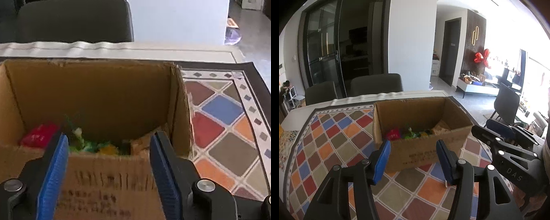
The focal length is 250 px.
- What's the 3D distance pixel (141, 13) to pixel (246, 11)? (Unit: centimeters)
- 241.9 cm
- Work out how far the open cardboard box near (109, 189) is from the red packet near (41, 135). (Unit: centimeters)
- 16.7 cm
- Let me know the depth of pixel (111, 31). (Unit: centimeters)
- 68.5 cm
